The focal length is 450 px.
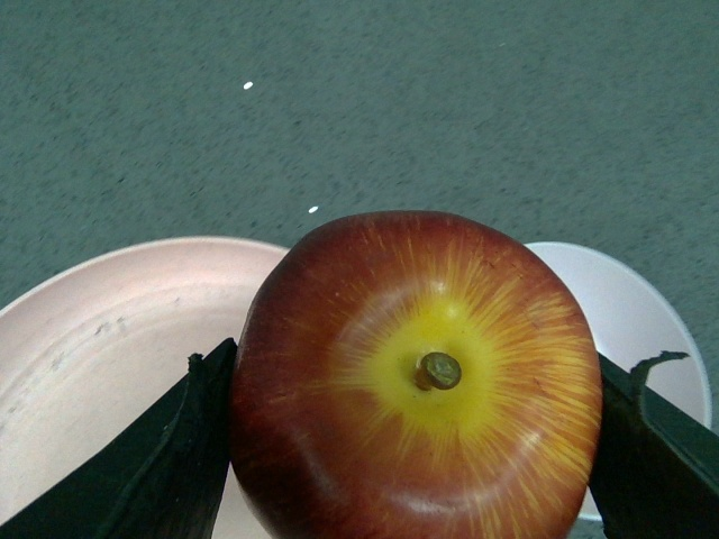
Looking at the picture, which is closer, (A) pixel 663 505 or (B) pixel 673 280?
(A) pixel 663 505

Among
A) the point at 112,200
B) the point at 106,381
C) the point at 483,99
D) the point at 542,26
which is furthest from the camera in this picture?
the point at 542,26

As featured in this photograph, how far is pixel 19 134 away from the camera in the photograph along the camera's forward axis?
0.265 metres

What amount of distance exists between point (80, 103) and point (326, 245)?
10.93 inches

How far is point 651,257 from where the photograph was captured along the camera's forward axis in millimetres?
278

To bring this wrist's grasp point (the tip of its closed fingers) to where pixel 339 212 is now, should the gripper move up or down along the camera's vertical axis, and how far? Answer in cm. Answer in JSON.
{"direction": "up", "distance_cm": 5.6}

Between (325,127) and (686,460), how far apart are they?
27.0 centimetres

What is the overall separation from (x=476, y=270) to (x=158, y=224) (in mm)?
215

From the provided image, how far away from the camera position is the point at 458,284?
0.263ft

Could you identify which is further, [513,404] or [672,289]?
[672,289]

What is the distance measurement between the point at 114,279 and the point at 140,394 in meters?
0.056

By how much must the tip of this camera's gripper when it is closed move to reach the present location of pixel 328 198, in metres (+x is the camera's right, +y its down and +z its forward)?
(-0.028, -0.065, 0.168)

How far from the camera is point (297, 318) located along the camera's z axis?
0.079 metres

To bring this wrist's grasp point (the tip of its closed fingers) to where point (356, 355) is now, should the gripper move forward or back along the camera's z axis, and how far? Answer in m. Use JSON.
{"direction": "back", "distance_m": 0.026}

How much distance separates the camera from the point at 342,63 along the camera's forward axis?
1.058 feet

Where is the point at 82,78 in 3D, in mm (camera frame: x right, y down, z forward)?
(-180, -129, 289)

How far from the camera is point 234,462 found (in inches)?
3.15

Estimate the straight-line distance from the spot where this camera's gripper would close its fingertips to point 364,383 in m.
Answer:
0.029

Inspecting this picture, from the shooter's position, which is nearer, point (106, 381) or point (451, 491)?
point (451, 491)

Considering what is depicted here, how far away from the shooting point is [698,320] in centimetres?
26.2

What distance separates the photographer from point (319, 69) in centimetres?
31.7

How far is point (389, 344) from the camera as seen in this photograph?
0.252ft

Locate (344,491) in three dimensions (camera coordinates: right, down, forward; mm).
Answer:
(-2, 33, 68)

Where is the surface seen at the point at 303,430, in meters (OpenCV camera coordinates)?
(-0.009, 0.025, 0.072)

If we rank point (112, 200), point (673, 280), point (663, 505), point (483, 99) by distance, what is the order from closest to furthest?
point (663, 505) < point (112, 200) < point (673, 280) < point (483, 99)

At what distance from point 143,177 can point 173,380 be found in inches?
4.90

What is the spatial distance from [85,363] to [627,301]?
0.259 m
